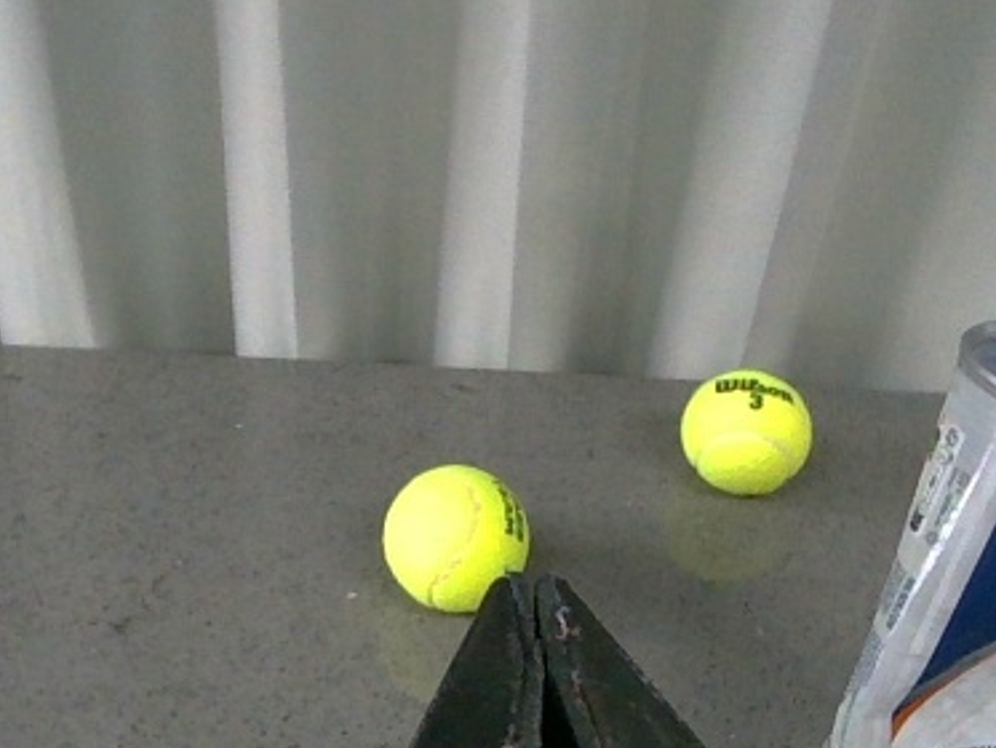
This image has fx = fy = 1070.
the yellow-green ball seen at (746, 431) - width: 7 cm
